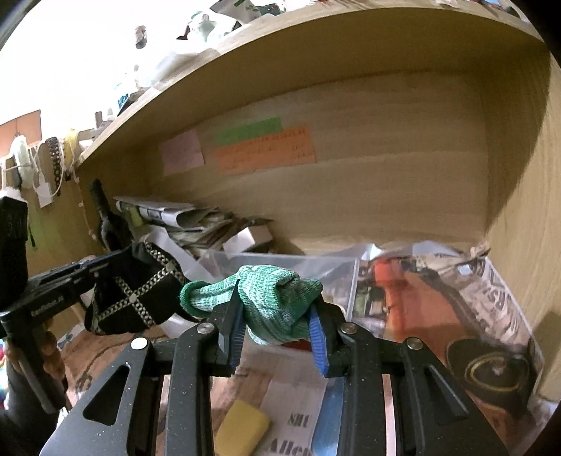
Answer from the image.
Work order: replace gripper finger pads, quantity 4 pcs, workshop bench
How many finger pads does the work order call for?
4 pcs
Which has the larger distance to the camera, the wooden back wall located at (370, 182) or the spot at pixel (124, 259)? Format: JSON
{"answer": "wooden back wall located at (370, 182)"}
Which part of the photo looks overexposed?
The upper left corner
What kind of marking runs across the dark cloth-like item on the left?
It has crossing bands of pale, speckled dots on a black background.
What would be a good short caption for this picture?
Robot gripper above a cluttered wooden shelf
